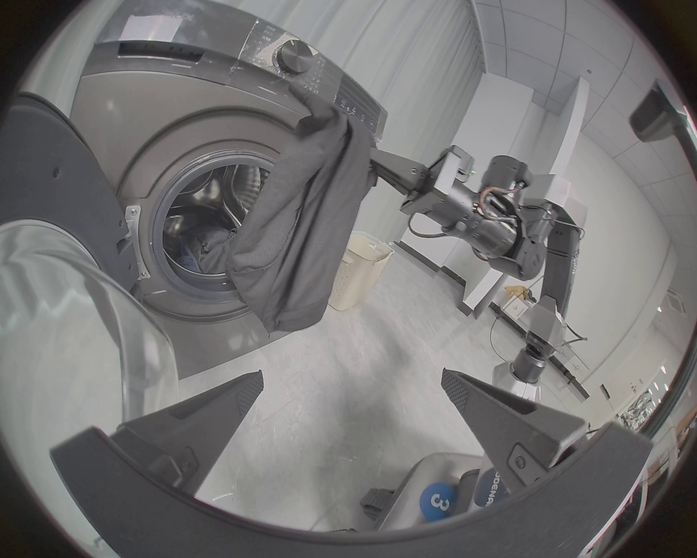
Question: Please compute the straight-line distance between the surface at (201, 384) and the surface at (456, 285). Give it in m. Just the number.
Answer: 2.772

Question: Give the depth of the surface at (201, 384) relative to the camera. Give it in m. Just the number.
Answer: 0.444

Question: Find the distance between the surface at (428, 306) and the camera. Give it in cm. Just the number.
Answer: 150.2

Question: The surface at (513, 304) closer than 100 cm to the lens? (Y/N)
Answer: N.

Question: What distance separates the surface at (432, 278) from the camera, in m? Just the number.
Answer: 2.150

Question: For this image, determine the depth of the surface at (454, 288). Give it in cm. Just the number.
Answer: 221.3

